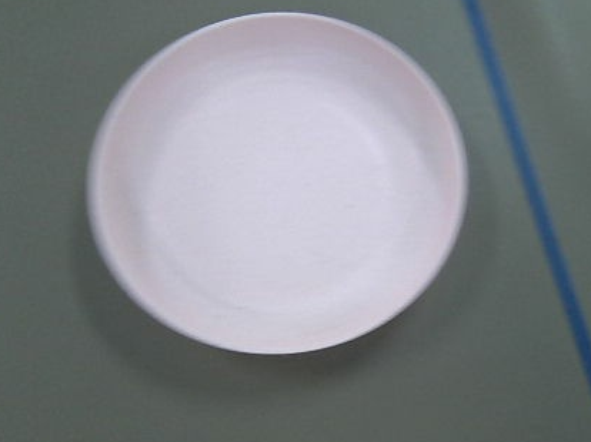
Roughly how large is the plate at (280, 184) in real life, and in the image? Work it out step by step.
True size ≈ 20.2 cm
Opposite edges: (89, 183), (466, 183)
Size in the image = 466 - 89 = 377 px
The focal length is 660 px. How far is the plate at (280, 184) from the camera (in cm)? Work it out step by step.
Distance = focal length · true size / size in the image = 660 · 20.2 / 377 = 35.4 cm
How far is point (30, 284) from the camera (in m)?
0.348
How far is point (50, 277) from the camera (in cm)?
35.0
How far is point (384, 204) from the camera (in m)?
0.381
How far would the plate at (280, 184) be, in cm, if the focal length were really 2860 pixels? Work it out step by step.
Distance = focal length · true size / size in the image = 2860 · 20.2 / 377 = 153.2 cm
